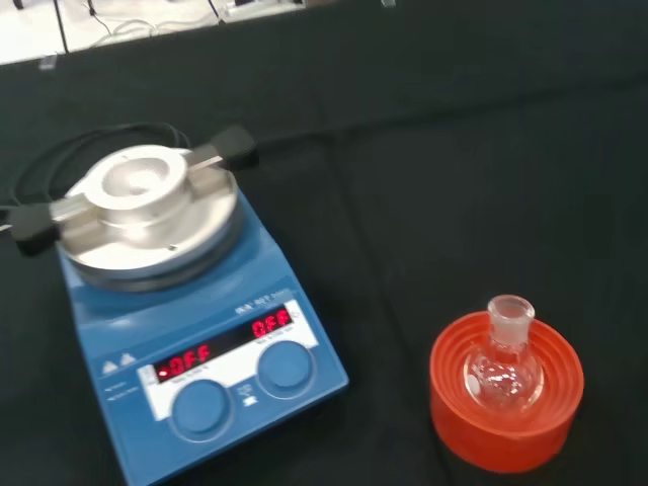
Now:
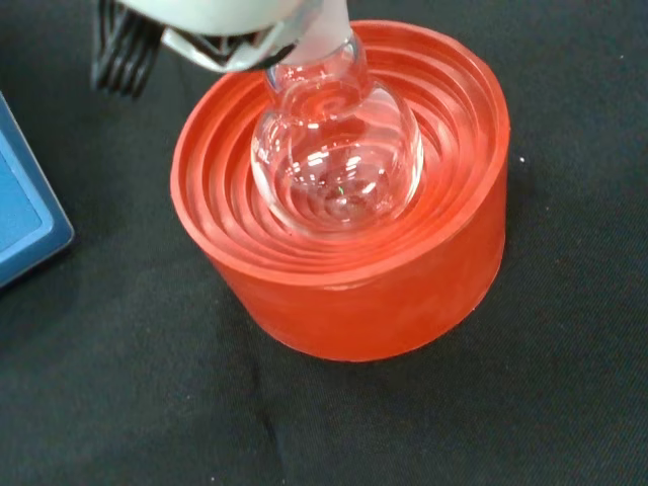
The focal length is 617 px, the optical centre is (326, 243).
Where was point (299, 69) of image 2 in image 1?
[503, 347]
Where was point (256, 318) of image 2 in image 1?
[452, 444]
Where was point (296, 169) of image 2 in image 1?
[489, 380]
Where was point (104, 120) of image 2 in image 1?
[346, 318]
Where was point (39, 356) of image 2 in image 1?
[333, 445]
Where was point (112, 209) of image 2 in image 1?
[359, 371]
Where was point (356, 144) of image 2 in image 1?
[517, 376]
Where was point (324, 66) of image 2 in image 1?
[513, 347]
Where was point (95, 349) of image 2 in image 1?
[362, 446]
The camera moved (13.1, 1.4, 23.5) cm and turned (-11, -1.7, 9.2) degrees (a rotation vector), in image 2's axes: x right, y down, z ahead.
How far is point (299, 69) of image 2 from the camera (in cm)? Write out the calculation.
Same point in image 1: (503, 347)
Lens distortion: small
Corrected for the turn = (503, 347) rotated by (11, 1.7, -9.2) degrees = (526, 197)
Disparity in x = 526 - 299 = 227 px
Pixels from centre = 526 - 326 = 200 px
Depth = (focal length × move right - pixels from centre × move ahead) / disparity = (617 × 13.1 - 200 × 23.5) / 227 = (8082.7 - 4700) / 227 = 3382.7 / 227 = 14.9 cm
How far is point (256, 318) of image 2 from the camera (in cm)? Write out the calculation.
Same point in image 1: (452, 444)
Lens distortion: small
Corrected for the turn = (452, 444) rotated by (11, 1.7, -9.2) degrees = (486, 298)
Disparity in x = 486 - 256 = 230 px
Pixels from centre = 486 - 326 = 160 px
Depth = (focal length × move right - pixels from centre × move ahead) / disparity = (617 × 13.1 - 160 × 23.5) / 230 = (8082.7 - 3760) / 230 = 4322.7 / 230 = 18.8 cm
